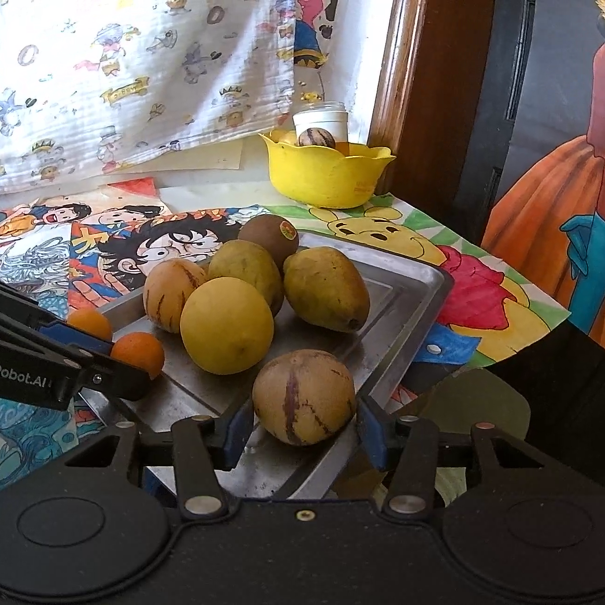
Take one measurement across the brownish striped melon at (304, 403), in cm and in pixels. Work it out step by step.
Real size: about 4.4 cm
Opposite edges: (293, 351), (314, 444)
Size in pixels = sqrt((314 - 293)^2 + (444 - 351)^2) = 95 px
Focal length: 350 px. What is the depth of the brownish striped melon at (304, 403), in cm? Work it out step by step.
Distance from the camera = focal length * real size / size in pixels = 350 * 4.4 / 95 = 16.2 cm
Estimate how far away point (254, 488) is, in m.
0.146
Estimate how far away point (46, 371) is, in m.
0.098
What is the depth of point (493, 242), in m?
0.660
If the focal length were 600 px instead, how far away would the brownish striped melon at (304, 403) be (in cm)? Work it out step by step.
Distance from the camera = focal length * real size / size in pixels = 600 * 4.4 / 95 = 27.8 cm
